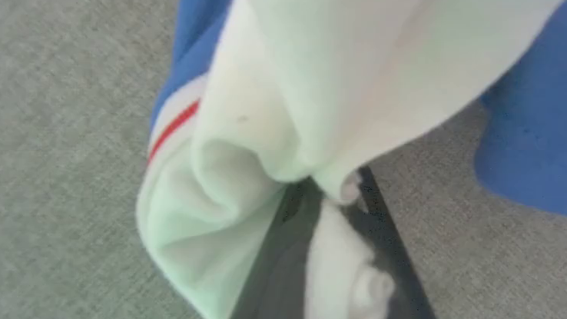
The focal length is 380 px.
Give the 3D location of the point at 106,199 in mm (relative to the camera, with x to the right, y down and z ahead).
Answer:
(-44, 10, 106)

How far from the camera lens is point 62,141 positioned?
10.6 centimetres

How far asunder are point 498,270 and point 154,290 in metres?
0.093

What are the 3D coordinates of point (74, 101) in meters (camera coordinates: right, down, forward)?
(-0.054, -0.015, 0.106)

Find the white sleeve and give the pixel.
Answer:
[379,35]

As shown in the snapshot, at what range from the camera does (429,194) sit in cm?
10.1

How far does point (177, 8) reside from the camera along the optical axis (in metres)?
0.101

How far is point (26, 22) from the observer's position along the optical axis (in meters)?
0.107

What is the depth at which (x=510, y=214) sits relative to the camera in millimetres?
102

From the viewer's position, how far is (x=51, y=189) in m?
0.107

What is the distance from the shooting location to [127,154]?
10.5 centimetres

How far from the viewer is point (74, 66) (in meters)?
0.105

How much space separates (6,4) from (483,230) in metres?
0.145

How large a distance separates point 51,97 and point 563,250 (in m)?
0.149

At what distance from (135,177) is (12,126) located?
3.5cm
